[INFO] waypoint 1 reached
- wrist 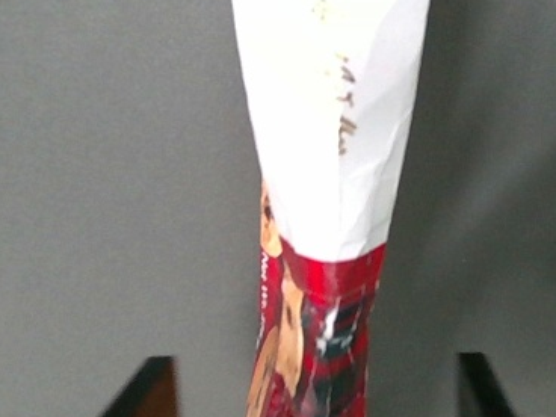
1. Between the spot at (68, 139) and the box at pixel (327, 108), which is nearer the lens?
It looks like the box at pixel (327, 108) is nearer.
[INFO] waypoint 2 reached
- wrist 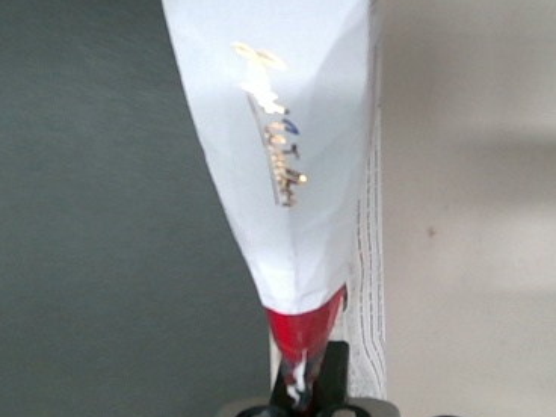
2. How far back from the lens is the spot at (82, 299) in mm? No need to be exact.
Around 290 millimeters.
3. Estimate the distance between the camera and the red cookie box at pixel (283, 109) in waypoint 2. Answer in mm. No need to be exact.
Approximately 96 millimeters.
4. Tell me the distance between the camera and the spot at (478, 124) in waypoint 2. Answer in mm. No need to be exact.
The depth is 240 millimeters.
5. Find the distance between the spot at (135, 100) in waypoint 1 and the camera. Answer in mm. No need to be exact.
211 millimeters, roughly.
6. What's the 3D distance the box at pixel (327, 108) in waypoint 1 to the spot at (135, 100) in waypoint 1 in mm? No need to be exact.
I'd say 122 millimeters.
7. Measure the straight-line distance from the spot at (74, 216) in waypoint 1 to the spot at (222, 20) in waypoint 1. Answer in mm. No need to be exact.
I'd say 95 millimeters.
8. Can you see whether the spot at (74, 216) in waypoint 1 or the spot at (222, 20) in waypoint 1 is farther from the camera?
It would be the spot at (74, 216) in waypoint 1.
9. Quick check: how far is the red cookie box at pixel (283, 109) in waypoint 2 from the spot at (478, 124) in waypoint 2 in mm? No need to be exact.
Estimated: 168 millimeters.
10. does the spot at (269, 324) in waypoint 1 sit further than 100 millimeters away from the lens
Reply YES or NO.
YES
